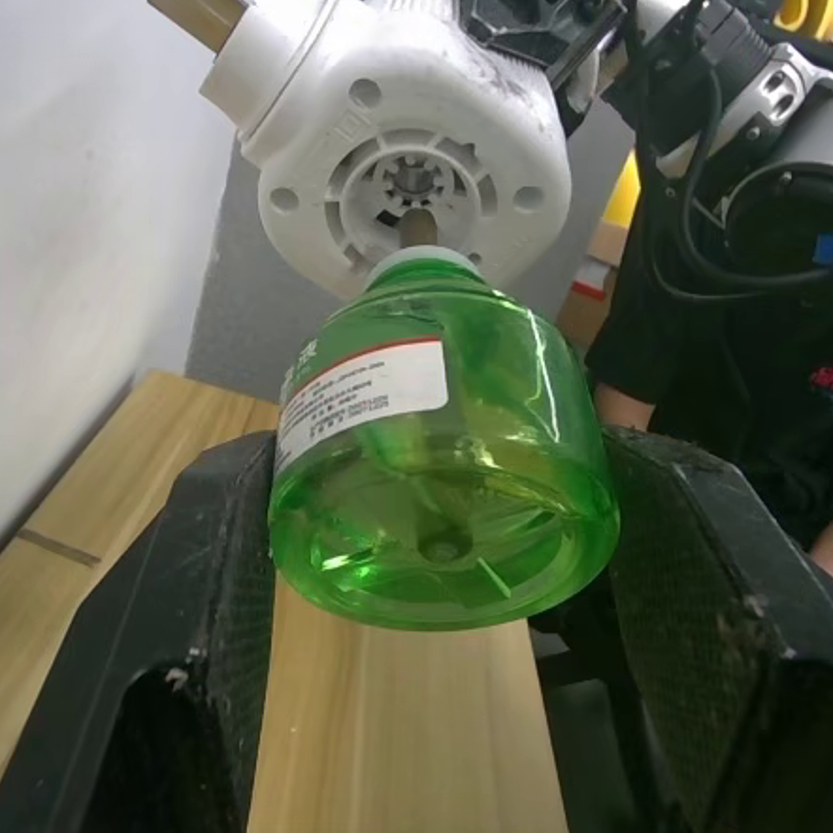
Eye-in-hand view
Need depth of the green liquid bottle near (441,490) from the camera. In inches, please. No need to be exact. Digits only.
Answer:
3
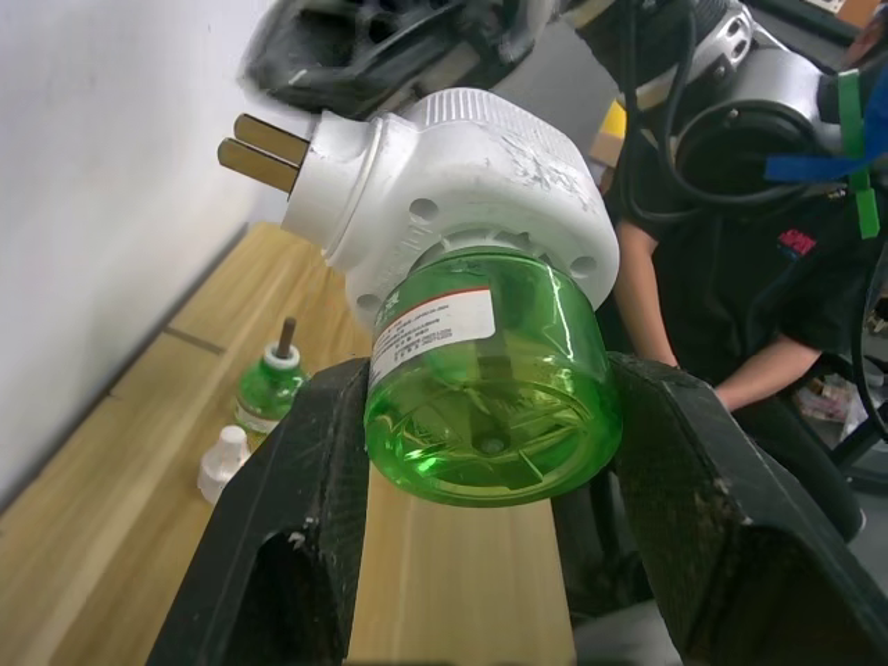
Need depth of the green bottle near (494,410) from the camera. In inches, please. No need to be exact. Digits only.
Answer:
3
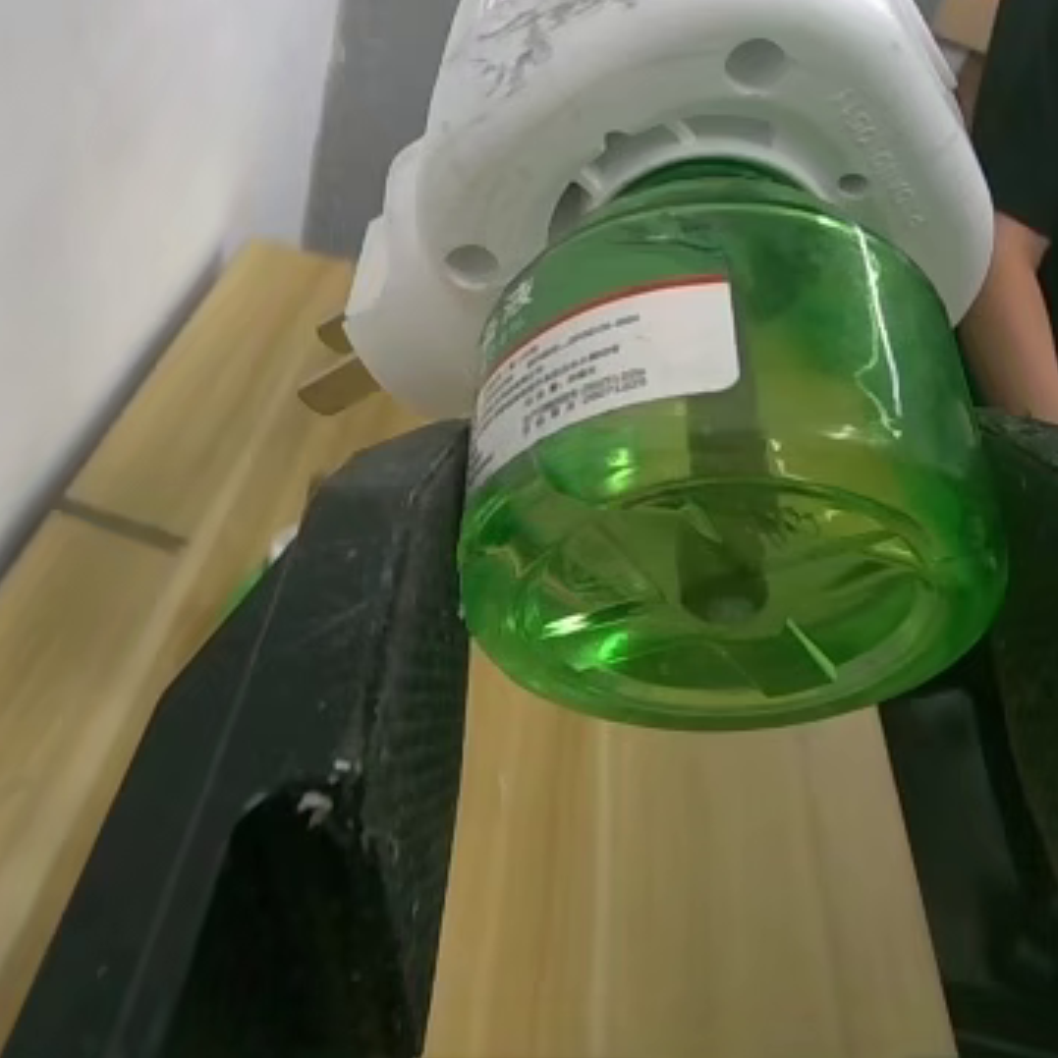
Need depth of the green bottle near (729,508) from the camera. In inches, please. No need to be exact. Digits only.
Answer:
3
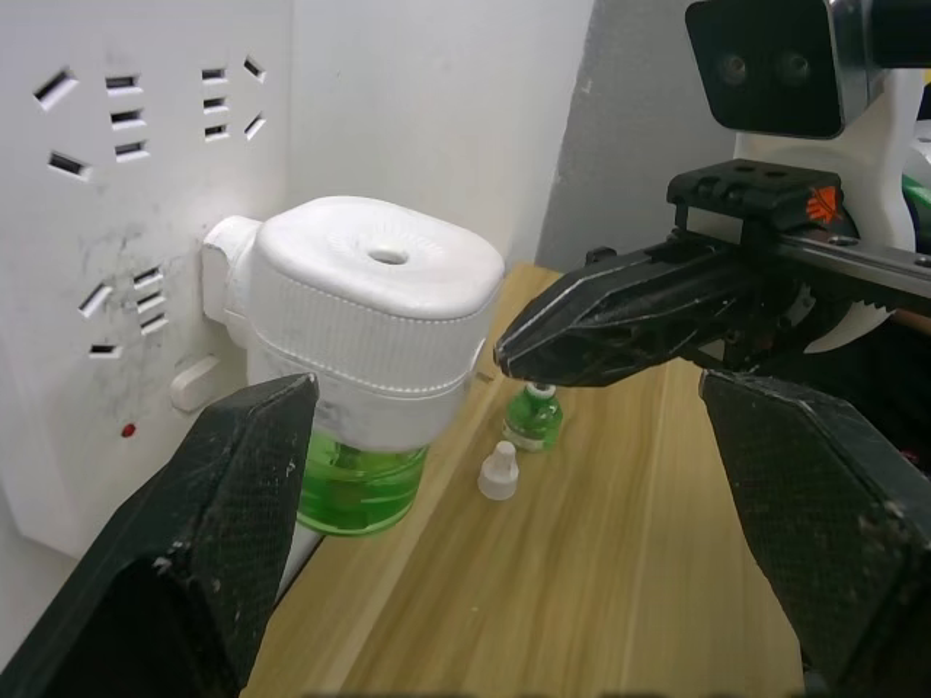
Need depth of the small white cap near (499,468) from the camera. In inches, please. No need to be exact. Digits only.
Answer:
15
